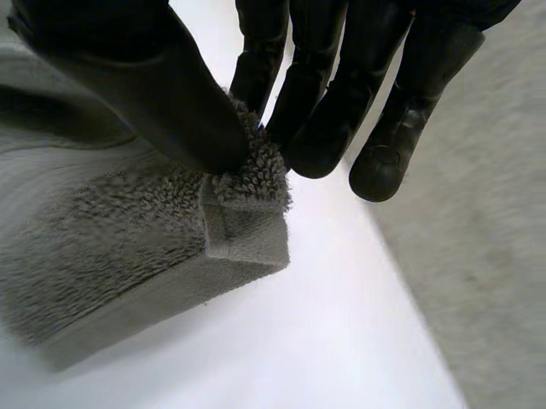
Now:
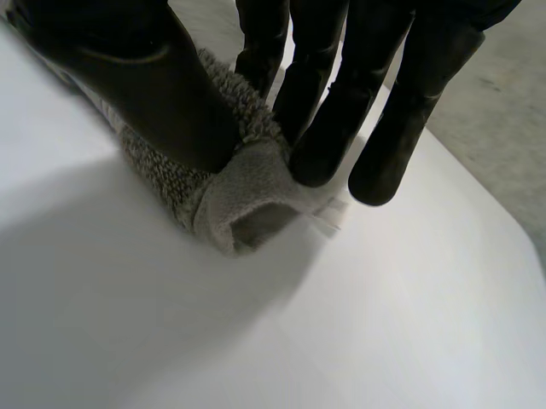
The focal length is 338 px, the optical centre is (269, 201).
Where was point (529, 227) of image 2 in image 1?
out of view
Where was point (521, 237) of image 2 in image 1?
out of view
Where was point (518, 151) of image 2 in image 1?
[486, 350]
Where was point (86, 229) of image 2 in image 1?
out of view
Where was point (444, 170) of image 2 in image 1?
[399, 357]
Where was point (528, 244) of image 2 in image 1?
out of view
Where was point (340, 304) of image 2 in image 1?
out of view
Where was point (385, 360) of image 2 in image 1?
out of view
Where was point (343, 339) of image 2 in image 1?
out of view
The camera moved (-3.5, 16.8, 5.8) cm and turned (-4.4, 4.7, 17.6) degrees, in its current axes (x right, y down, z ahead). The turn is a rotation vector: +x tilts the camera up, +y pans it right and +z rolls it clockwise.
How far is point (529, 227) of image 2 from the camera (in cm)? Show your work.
In image 1: out of view, so can't triangulate
Estimated depth ≈ 55.1 cm
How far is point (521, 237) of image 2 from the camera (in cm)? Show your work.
In image 1: out of view, so can't triangulate
Estimated depth ≈ 50.2 cm
